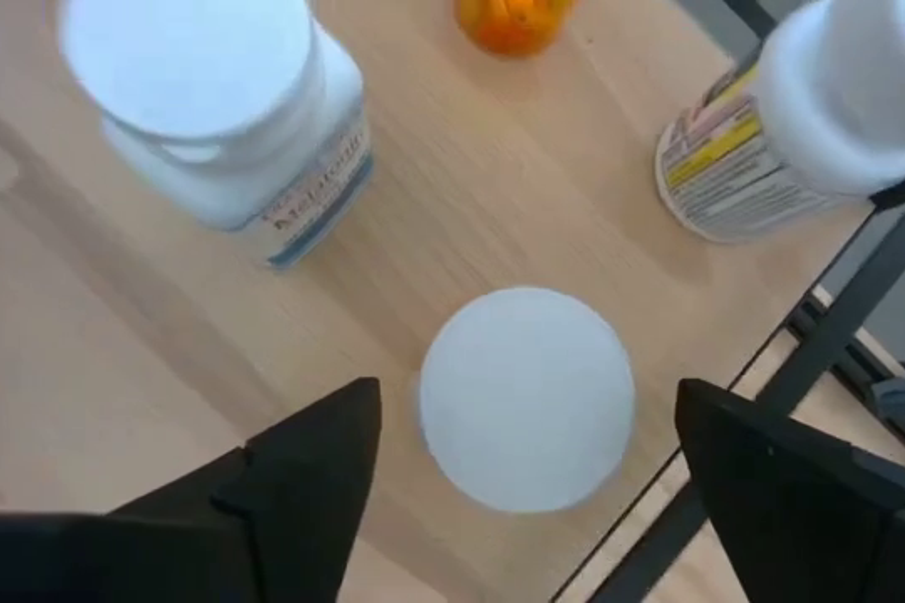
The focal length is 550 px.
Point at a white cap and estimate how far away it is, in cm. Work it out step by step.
Location: (527, 360)
Edges: (525, 287), (525, 511)
Span in the image = 511 - 287 = 224 px
True span ≈ 4.4 cm
Depth = focal length × true span / span in the image = 550 × 4.4 / 224 = 10.8 cm
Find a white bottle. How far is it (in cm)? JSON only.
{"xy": [220, 101], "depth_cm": 8.9}
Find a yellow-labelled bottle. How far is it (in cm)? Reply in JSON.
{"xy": [798, 126], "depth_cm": 12.8}
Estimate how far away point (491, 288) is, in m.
0.178
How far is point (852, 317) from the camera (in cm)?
15.9
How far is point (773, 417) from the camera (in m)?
0.086
